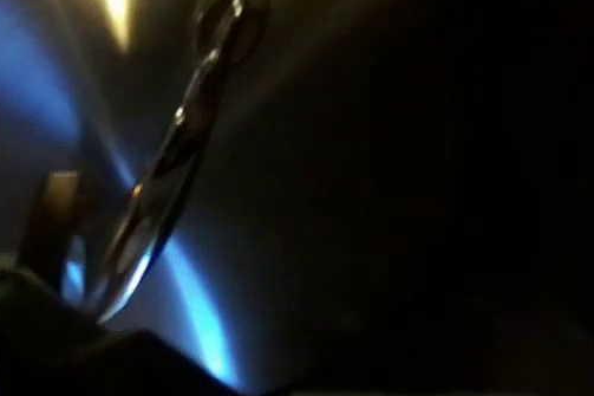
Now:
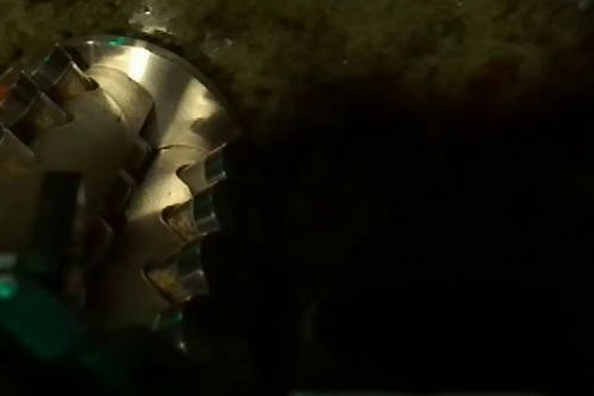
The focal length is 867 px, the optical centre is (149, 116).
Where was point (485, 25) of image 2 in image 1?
out of view
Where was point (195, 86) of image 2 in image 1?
out of view
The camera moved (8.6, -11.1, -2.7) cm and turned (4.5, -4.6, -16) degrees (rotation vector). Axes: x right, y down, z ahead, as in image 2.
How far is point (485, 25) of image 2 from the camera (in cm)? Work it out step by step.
Match in image 1: out of view, so can't triangulate
Depth ≈ 51.0 cm
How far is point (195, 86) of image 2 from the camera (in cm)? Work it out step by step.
Match in image 1: out of view, so can't triangulate
Depth ≈ 52.9 cm
